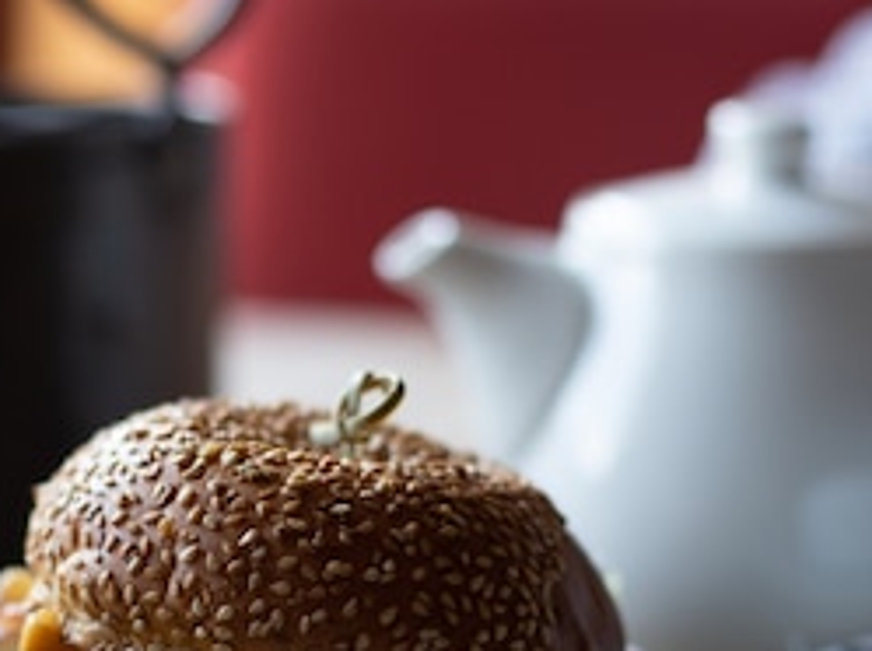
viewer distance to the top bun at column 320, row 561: 74.0 cm.
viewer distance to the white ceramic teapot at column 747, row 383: 89.8 cm.
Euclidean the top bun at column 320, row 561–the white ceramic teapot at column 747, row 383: 18.8 cm.
